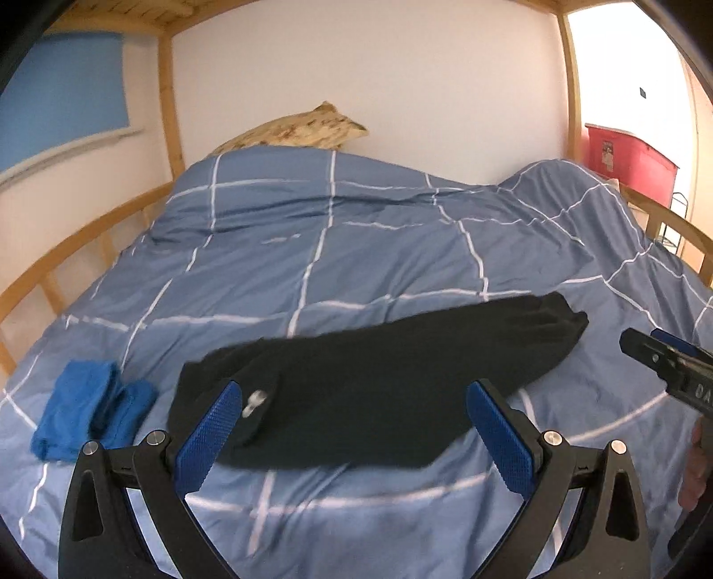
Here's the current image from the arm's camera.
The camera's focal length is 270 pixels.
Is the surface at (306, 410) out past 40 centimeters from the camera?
No
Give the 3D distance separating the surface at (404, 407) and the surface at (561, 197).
About 87.4 centimeters
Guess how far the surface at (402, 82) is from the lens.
About 81.5 centimeters
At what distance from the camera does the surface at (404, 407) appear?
About 25.0 centimeters
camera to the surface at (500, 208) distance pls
About 71.5 centimeters
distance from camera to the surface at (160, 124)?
About 87.1 centimeters
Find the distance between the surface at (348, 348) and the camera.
About 32.4 centimeters
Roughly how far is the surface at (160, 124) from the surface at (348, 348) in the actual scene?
About 142.1 centimeters
